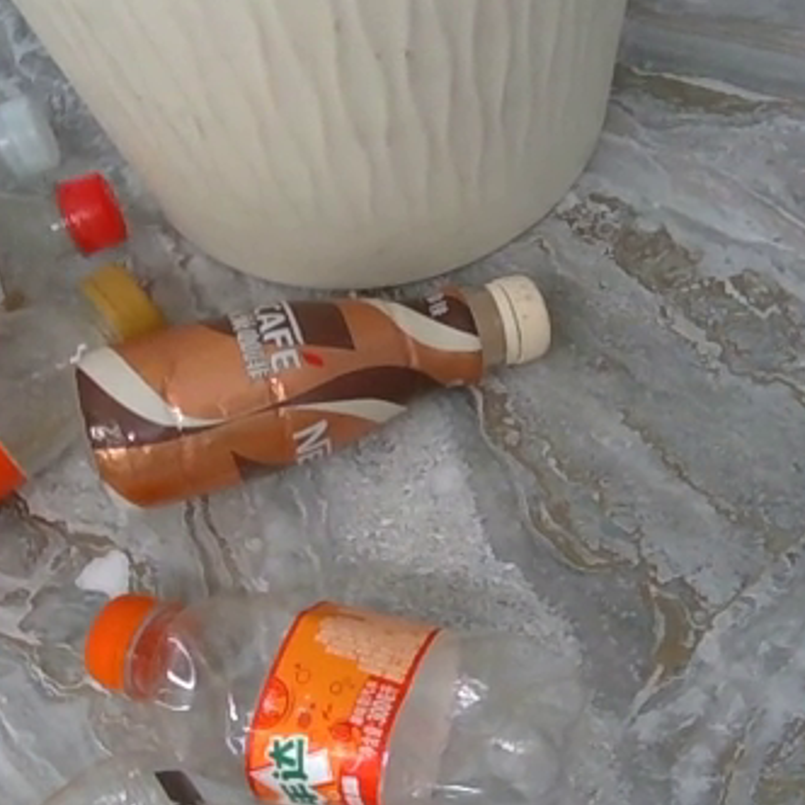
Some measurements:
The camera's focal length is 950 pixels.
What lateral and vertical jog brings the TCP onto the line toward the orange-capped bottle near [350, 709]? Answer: 0.024 m left, 0.127 m down
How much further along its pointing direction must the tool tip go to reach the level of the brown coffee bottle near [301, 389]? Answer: 0.207 m
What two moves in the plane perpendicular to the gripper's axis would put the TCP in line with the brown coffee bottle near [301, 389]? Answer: 0.045 m left, 0.074 m down
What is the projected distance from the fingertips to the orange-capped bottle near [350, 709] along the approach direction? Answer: 0.121 m
